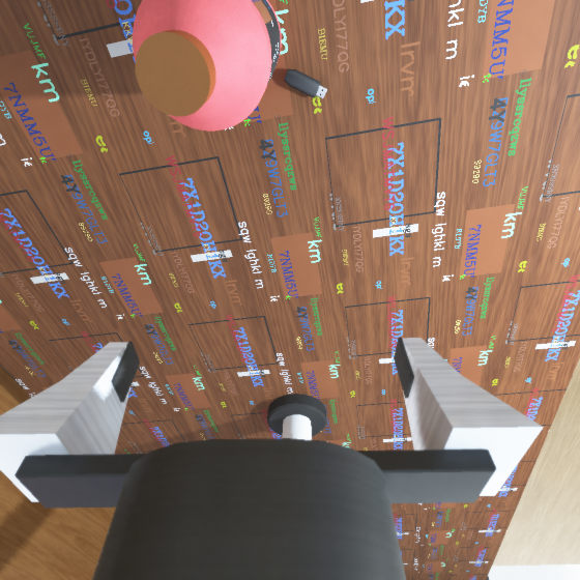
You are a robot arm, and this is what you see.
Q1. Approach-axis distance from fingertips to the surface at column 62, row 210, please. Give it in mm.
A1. About 257 mm along the axis.

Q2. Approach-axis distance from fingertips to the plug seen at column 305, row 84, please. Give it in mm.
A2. About 240 mm along the axis.

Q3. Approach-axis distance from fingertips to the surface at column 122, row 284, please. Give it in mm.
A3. About 256 mm along the axis.

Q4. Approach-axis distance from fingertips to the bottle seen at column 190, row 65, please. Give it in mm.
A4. About 76 mm along the axis.

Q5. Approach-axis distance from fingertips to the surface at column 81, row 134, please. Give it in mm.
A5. About 256 mm along the axis.

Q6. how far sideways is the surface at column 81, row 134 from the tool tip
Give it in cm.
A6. 17.6 cm to the left, roughly.

